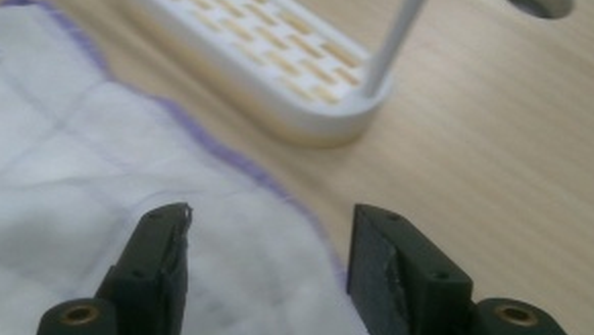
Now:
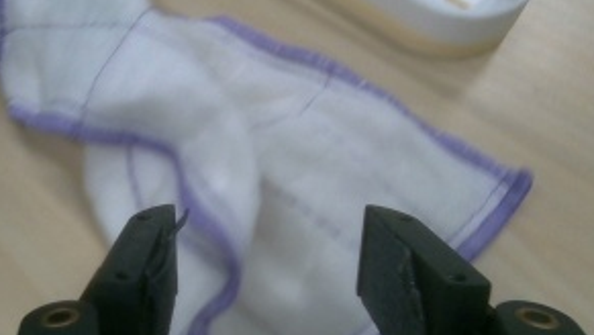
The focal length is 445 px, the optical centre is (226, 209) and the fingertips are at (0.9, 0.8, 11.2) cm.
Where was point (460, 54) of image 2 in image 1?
[324, 144]
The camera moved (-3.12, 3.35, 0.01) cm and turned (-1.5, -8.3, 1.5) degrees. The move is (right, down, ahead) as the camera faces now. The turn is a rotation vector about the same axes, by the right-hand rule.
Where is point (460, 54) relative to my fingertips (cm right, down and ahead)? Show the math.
In image 1: (324, 144)
Lens distortion: small
With the camera's turn undone = (324, 144) rotated by (1.5, 8.3, -1.5) degrees = (393, 125)
Parallax in y = 125 - 54 = 71 px
Pixels from centre = 125 - 209 = -84 px
Depth = (focal length · move down - pixels from centre · move ahead) / parallax = (445 · 3.35 - (-84) · 0.01) / 71 = (1490.75 - (-0.84)) / 71 = 1491.59 / 71 = 21.0 cm
Right of the camera = (x - centre x) · depth / focal length = (460 - 226) · 21.0 / 445 = 11.0 cm
Down from the camera = (y - centre y) · depth / focal length = (54 - 209) · 21.0 / 445 = -7.3 cm
Offset = (right, down, depth) - fingertips = (11.0, -7.3, 21.0) - (0.9, 0.8, 11.2) = (10.1, -8.1, 9.8) cm
Between the fingers? no
